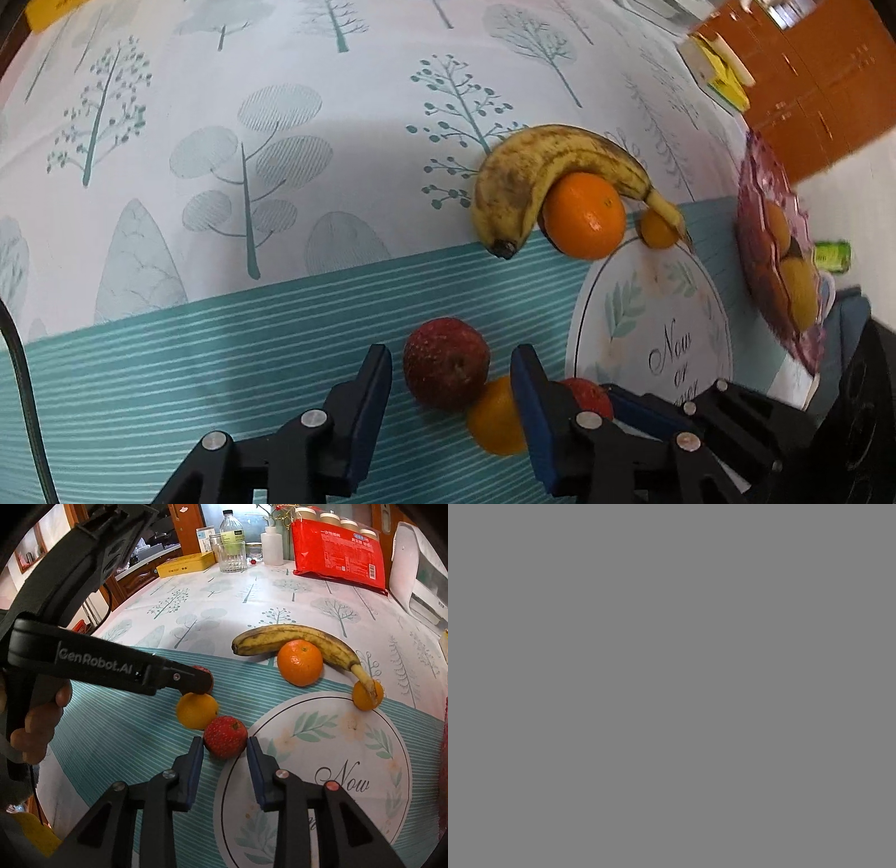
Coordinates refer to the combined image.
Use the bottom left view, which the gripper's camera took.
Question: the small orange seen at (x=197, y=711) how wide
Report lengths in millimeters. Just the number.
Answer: 37

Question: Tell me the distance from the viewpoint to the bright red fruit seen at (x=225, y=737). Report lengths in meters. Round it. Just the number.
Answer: 0.11

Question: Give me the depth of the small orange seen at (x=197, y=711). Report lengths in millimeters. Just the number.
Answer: 136

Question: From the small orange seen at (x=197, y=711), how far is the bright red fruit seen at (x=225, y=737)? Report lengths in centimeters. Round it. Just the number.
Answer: 4

